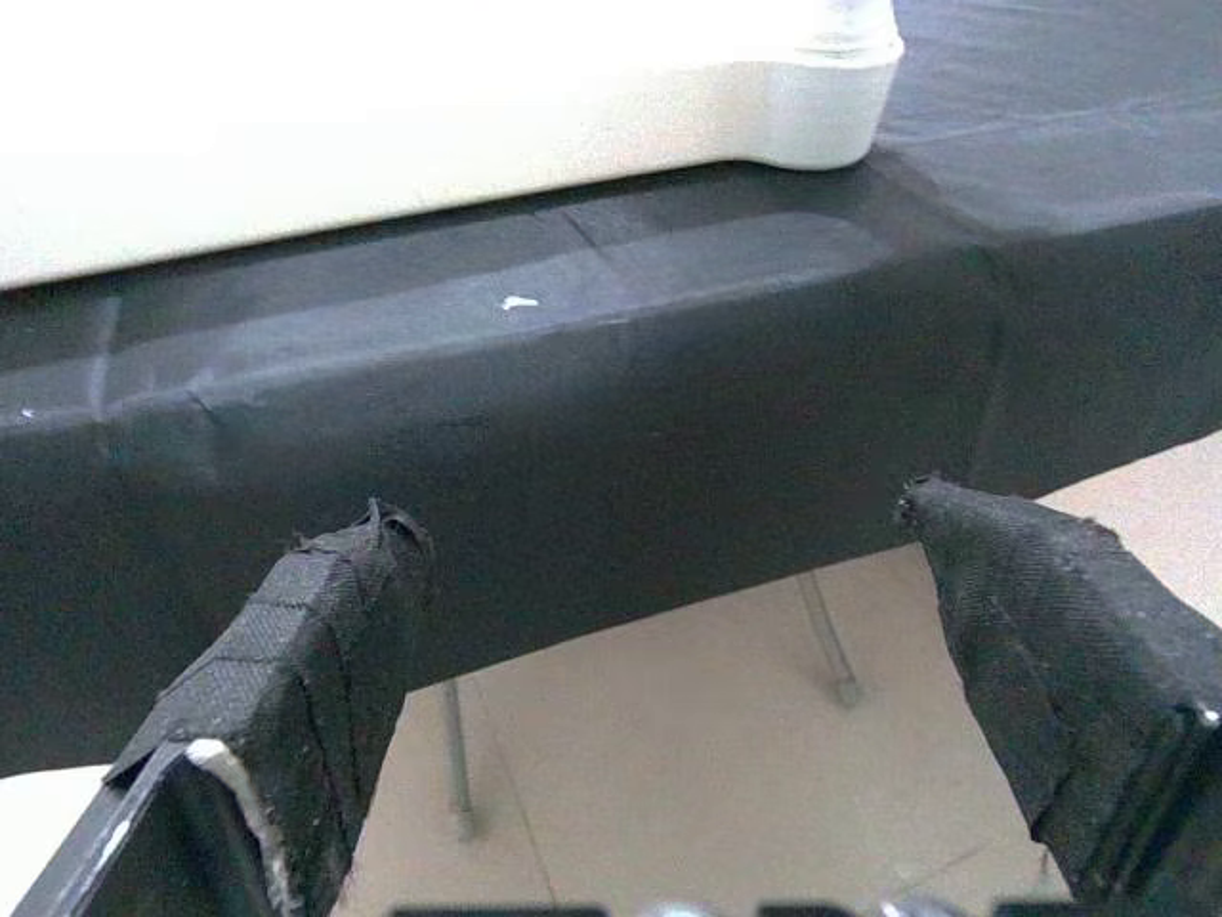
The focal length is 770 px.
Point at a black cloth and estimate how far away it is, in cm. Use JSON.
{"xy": [1089, 667], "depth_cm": 6.9}
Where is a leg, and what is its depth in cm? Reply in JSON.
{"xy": [816, 610], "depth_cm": 91.9}
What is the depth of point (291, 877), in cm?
7.0
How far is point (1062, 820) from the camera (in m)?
0.073
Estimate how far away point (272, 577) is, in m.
0.080
